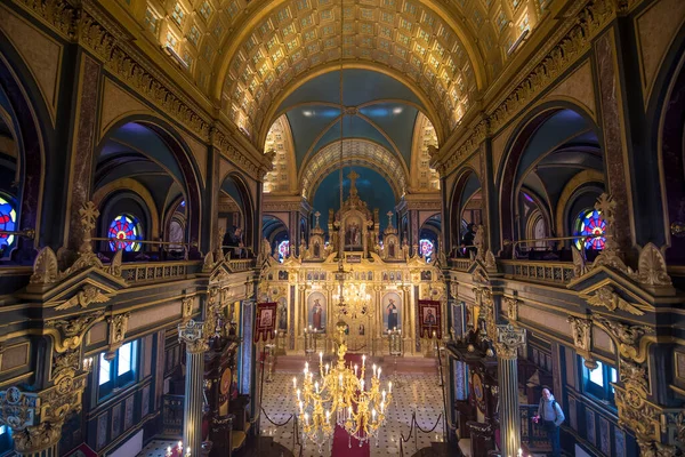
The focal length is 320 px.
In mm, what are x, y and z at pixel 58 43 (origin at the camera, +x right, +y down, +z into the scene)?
(-4377, -2845, 4883)

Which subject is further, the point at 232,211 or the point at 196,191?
the point at 232,211

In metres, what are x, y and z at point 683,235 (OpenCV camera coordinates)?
(4.37, 0.10, 4.06)

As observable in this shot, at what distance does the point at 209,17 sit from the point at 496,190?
30.7 ft

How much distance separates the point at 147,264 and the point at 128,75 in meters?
3.91

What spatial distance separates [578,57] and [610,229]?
10.4ft

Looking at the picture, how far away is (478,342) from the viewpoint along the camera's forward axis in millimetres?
10539

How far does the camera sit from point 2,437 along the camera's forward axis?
7605 mm

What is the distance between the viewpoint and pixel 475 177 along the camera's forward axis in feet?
38.9

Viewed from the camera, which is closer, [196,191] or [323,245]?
[196,191]

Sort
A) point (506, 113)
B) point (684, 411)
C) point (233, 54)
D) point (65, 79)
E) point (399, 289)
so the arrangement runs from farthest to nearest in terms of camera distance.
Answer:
point (399, 289) > point (233, 54) > point (506, 113) > point (65, 79) > point (684, 411)

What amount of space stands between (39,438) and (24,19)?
19.0ft

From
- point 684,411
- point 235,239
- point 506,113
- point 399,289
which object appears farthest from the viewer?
point 399,289

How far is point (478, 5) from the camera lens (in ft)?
28.7

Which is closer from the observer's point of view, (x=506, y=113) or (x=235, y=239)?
(x=506, y=113)

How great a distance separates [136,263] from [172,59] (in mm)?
4756

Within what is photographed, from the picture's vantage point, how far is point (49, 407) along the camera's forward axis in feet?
14.6

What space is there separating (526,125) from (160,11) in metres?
8.80

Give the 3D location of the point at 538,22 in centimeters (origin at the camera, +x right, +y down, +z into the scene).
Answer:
(410, -431, 662)

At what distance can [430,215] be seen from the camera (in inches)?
867

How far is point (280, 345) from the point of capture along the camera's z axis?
20297 mm

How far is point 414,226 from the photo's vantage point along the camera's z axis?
22.0m

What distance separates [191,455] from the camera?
27.3 ft
